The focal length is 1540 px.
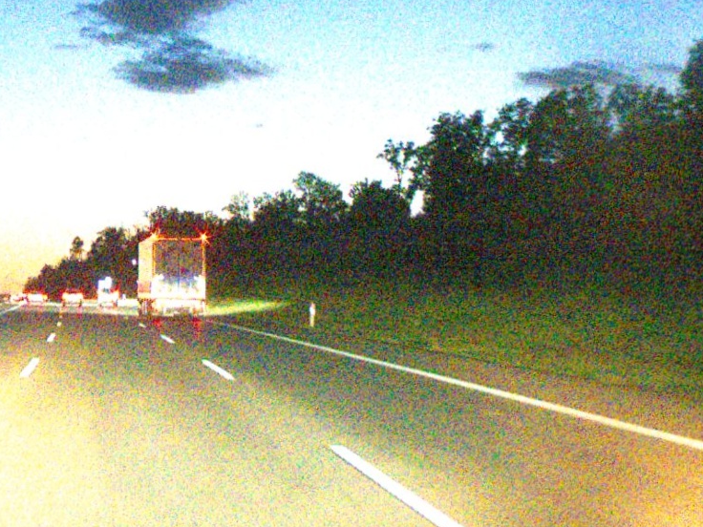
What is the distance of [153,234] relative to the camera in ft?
240

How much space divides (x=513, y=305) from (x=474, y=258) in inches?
572

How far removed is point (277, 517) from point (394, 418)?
739 centimetres

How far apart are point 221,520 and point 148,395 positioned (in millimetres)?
9872

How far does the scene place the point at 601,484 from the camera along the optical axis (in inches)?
471

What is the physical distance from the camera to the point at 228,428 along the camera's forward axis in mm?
15577

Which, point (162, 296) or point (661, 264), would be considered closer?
point (661, 264)

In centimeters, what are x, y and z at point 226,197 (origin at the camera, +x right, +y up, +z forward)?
(-594, 304, 7398)

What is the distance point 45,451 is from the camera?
13120mm

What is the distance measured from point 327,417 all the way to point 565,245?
1448 inches

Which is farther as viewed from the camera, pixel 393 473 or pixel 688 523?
pixel 393 473

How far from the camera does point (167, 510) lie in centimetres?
1006

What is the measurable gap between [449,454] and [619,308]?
95.6 ft

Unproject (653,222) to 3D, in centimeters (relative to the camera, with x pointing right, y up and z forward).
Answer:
(933, 120, 4987)

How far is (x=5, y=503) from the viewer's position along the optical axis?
1010 cm

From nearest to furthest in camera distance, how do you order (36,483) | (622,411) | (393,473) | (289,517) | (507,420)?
(289,517) → (36,483) → (393,473) → (507,420) → (622,411)

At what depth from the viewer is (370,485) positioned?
37.8 ft

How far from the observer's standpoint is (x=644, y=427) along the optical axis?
1641 centimetres

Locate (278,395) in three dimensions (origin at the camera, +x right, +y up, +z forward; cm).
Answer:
(-94, -162, 1987)

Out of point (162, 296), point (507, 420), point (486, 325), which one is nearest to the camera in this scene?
point (507, 420)

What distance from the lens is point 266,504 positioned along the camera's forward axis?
412 inches

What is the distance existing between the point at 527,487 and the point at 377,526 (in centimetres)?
223

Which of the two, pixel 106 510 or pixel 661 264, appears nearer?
pixel 106 510
